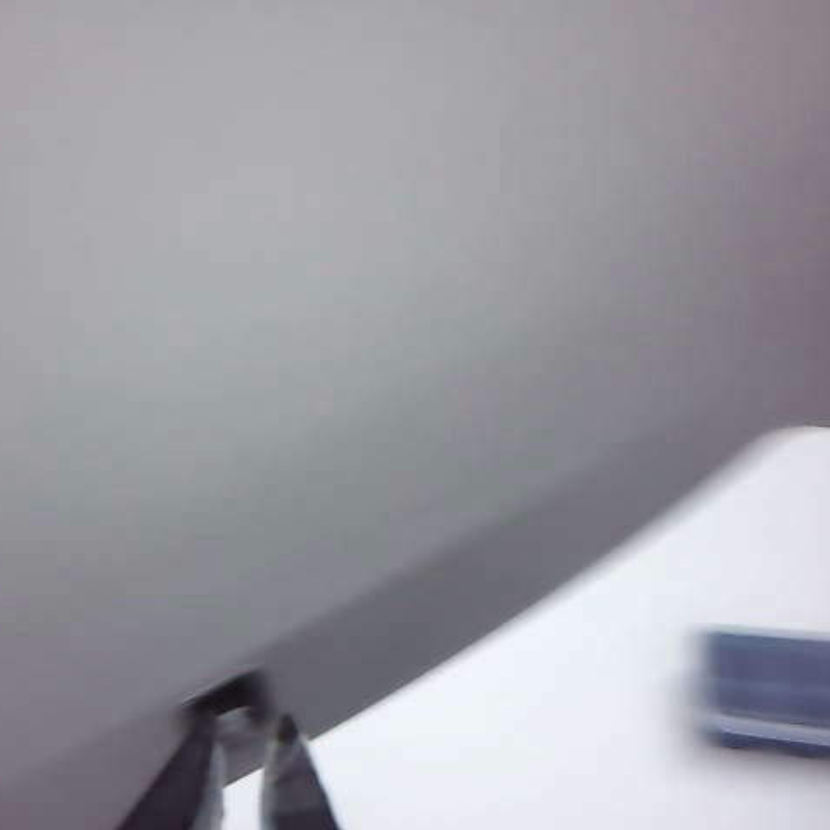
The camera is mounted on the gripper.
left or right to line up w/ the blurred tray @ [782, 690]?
Right

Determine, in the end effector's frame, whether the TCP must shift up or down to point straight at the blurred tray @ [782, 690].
Down

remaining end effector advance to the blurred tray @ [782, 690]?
9.2in

